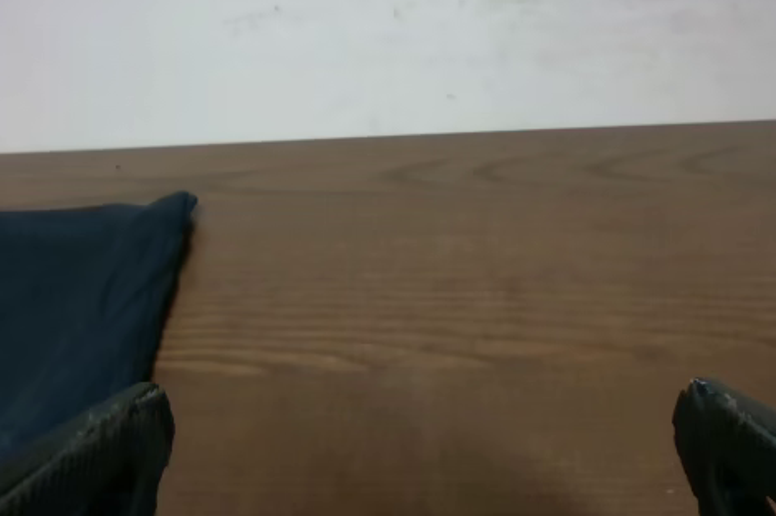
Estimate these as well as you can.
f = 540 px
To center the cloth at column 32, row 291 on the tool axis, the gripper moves 11 inches left and 5 inches down.
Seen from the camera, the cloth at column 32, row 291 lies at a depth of 15 inches.
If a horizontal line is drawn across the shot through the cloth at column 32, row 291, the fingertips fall below it.
